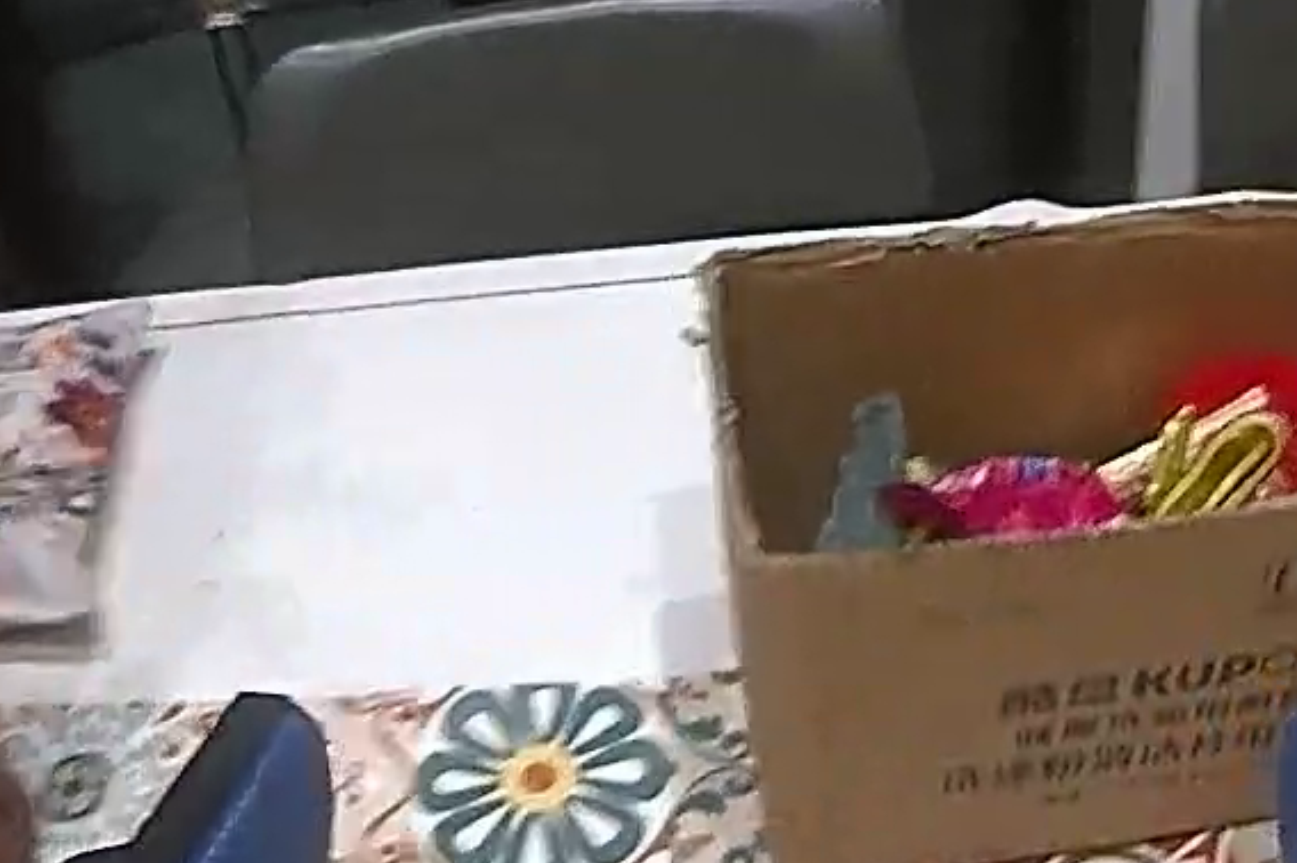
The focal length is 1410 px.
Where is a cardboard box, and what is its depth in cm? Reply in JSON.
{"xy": [992, 697], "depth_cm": 36.9}
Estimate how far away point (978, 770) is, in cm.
38.8
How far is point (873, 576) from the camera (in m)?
0.34
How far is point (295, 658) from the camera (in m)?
0.52
